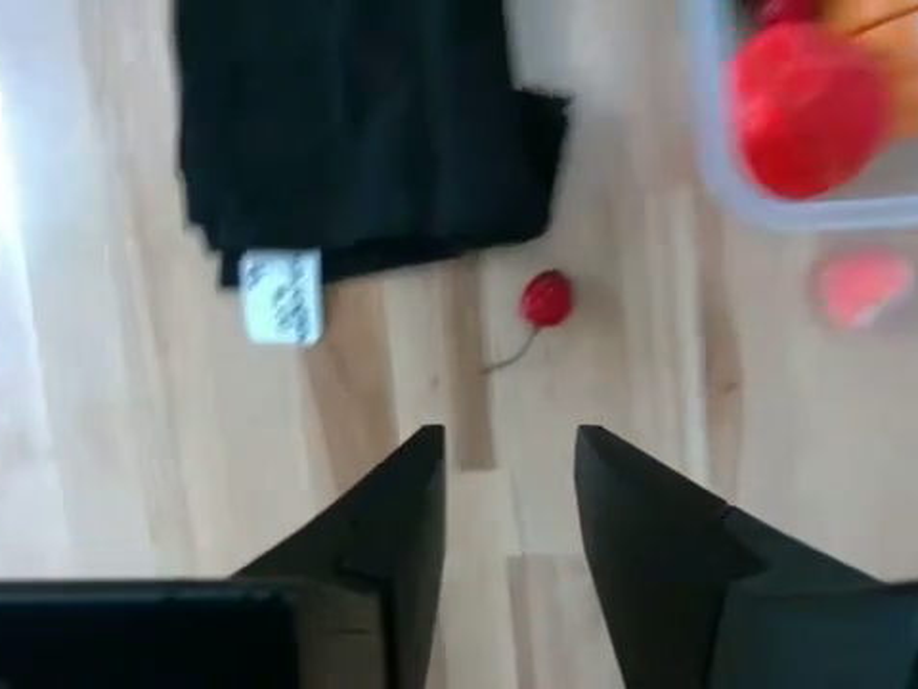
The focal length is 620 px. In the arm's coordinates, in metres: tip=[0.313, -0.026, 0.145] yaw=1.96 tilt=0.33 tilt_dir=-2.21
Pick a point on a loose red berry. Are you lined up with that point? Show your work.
Loose red berry: at (547, 299)
Where the gripper would land: (554, 370)
Offset right in the image ≈ -0.003 m
Offset up in the image ≈ 0.029 m
Image right, in the arm's axes = (cos(yaw), sin(yaw)) = (cos(1.96), sin(1.96)) = (-0.379, 0.925)
Image up, in the arm's axes = (-sin(yaw), cos(yaw)) = (-0.925, -0.379)
Move = offset right · image right + offset up · image up = -0.003 · (-0.379, 0.925) + 0.029 · (-0.925, -0.379) = (-0.026, -0.014) m
Goal = tip + move = (0.313, -0.026) + (-0.026, -0.014) = (0.287, -0.040) m
Length of the move = √((-0.026)² + (-0.014)²) = 0.030 m
Lined up (within 0.02 m)? 0.030 ≥ 0.02, so no
